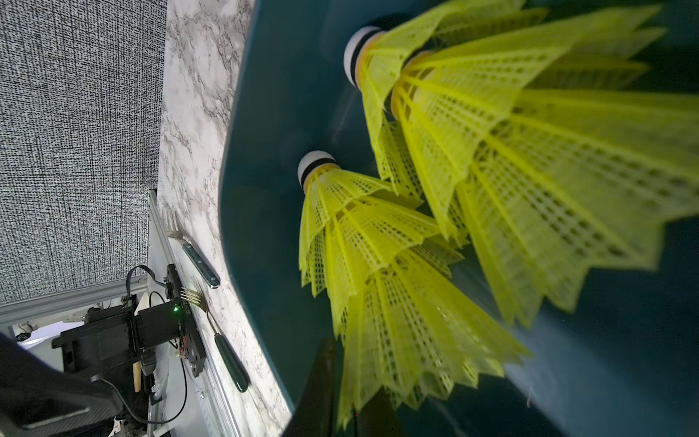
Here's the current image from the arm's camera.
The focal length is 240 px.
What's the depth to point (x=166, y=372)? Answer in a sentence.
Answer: Point (x=166, y=372) sits about 63.6 cm away.
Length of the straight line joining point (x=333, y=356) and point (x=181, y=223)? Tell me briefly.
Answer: About 45.1 cm.
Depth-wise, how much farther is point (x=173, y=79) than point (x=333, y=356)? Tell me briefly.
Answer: About 31.9 cm.
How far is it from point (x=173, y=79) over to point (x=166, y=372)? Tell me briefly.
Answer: ~66.1 cm
